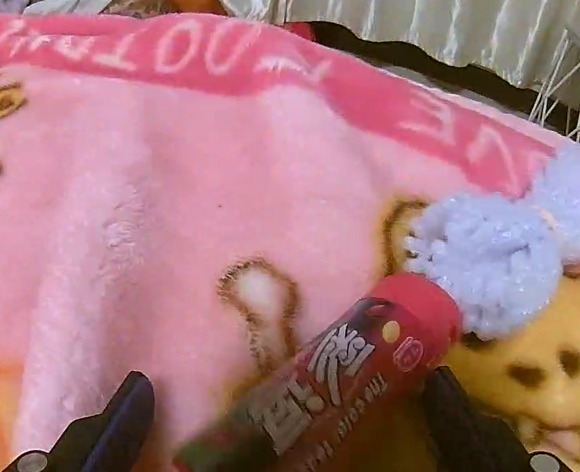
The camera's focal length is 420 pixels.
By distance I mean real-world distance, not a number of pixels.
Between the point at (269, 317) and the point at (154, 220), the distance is 0.057 m.
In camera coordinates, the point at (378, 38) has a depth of 1.233 m.
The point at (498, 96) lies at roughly 1.265 m from the camera.
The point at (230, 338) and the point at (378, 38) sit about 1.324 m from each other.
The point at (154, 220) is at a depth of 0.152 m.
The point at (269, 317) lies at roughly 0.136 m from the camera.
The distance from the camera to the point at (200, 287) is 0.140 m.
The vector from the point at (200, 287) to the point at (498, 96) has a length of 1.436 m.
